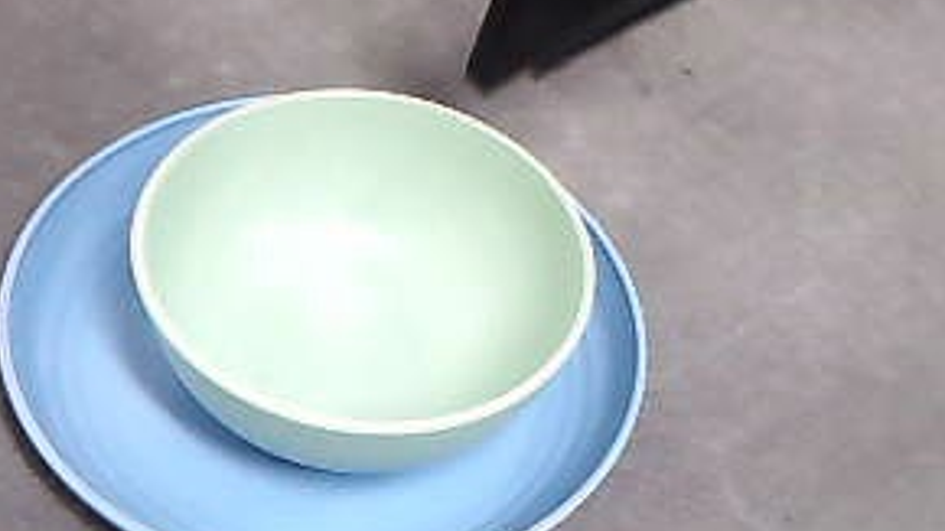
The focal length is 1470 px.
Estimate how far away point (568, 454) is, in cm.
45.6
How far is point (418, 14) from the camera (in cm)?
60.4
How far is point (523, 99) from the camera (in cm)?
57.9
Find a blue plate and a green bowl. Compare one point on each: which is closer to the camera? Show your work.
Blue plate: pixel (102, 405), depth ≈ 44.3 cm
Green bowl: pixel (363, 272), depth ≈ 49.3 cm
Comparison: 44.3 < 49.3
Closer to the camera: blue plate
